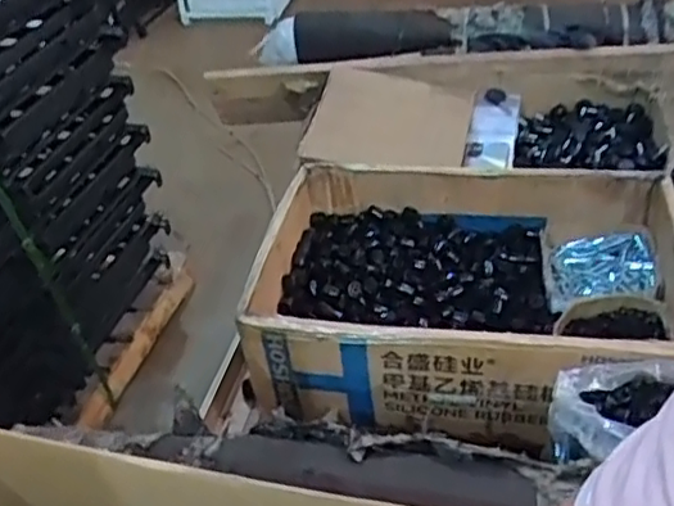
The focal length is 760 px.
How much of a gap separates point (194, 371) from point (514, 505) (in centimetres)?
144.2

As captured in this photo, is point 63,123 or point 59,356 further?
point 63,123

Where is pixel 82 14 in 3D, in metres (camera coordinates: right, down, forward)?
(-0.598, -0.561, 1.792)

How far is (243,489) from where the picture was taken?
590mm

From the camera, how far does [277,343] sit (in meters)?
0.882

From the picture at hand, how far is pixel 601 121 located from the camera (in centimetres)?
124.5

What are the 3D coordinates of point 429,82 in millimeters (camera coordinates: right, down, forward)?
(175, -322, 1431)

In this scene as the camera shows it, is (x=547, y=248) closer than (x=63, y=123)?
Yes

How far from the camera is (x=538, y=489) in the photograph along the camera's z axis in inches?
25.38

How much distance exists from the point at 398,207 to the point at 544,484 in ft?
1.934

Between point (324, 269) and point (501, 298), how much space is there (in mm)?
253

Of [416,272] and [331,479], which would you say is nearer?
[331,479]

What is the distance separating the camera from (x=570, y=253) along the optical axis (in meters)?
1.071

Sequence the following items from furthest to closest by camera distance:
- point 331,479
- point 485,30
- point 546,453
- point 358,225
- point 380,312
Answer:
point 485,30 → point 358,225 → point 380,312 → point 546,453 → point 331,479

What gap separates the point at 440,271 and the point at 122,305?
1242 mm

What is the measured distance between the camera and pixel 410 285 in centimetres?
105.3

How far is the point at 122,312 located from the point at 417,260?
1248mm

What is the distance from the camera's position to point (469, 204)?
1.118m

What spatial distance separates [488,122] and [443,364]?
2.183 ft

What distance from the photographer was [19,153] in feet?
6.462

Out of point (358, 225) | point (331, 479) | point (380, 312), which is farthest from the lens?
point (358, 225)

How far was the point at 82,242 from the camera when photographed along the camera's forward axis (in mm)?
2213

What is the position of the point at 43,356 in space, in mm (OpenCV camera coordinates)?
(-661, 232, 1714)
